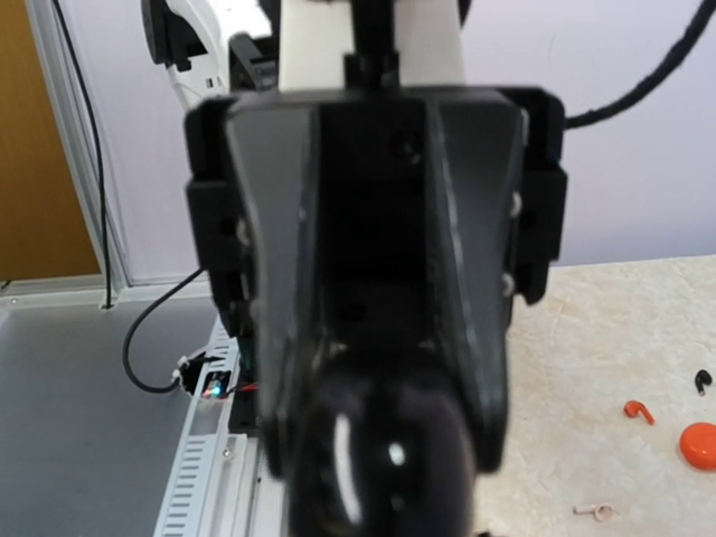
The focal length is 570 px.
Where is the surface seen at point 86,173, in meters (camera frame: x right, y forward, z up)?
(-0.353, 0.713, 0.126)

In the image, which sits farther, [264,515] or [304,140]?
[264,515]

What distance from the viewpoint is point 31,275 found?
0.853m

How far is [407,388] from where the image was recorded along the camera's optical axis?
0.205 feet

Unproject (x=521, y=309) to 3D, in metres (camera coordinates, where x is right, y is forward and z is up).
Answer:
(0.210, 0.691, -0.050)

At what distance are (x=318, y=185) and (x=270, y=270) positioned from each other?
0.024m

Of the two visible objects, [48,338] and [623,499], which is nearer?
[623,499]

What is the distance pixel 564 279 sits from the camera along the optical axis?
738 millimetres

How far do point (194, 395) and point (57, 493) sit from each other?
0.176 meters

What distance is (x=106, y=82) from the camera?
26.38 inches

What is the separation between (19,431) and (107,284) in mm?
258

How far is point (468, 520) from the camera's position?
57 mm

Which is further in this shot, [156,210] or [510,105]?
[156,210]

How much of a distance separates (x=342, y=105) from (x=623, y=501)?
17.92 inches

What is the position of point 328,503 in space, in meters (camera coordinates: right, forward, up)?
(-0.002, 0.055, -0.024)

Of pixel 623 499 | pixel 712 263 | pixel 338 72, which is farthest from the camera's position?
pixel 712 263

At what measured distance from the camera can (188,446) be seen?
1.760 feet

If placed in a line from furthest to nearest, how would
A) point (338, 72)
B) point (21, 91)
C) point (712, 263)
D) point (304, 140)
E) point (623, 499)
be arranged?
point (712, 263)
point (21, 91)
point (623, 499)
point (338, 72)
point (304, 140)

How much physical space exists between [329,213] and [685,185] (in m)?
0.795

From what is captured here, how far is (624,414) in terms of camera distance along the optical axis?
0.524 meters

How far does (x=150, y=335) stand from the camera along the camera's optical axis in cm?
70.7

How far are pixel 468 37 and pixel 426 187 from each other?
0.620m

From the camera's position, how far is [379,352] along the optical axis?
0.070 meters
